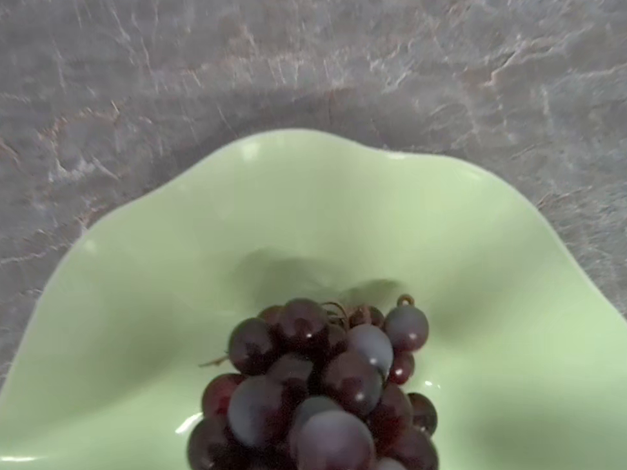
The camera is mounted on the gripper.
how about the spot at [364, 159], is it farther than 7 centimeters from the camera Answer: yes
